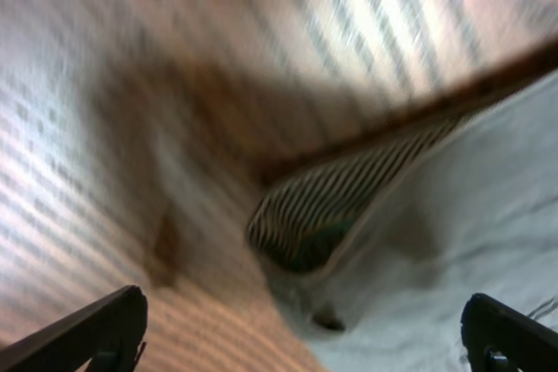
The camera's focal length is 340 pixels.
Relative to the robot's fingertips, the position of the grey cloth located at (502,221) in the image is higher.
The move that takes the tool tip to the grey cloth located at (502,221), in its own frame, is 64 millimeters to the right, 15 millimeters up and 21 millimeters forward.
